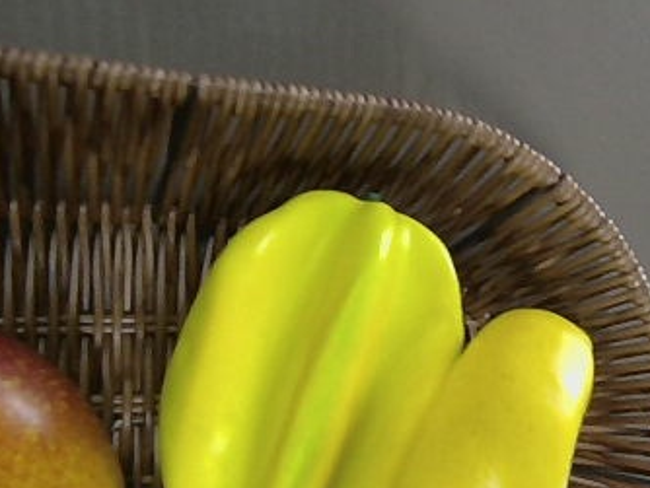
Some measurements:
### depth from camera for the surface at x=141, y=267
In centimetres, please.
25.7 cm

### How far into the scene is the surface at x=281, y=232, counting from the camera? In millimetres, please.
225 mm

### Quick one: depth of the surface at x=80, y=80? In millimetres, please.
214 mm

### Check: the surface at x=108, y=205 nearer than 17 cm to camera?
No

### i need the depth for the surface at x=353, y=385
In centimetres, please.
21.5 cm

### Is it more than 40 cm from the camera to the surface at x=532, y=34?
No

